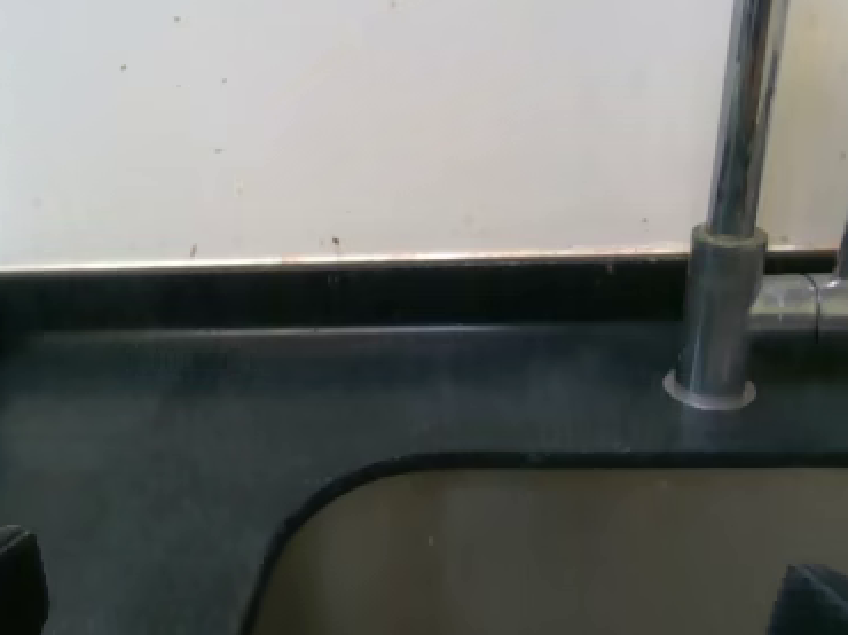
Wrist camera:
Question: The gripper needs to line up with the faucet; what side-to-side move does that take, in cm? Return JSON. Use signs: + is right.
Answer: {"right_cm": 15.6}

Question: Is the gripper going to be short of the faucet even after moving 10 cm in the direction it points? Return JSON.
Answer: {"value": true}

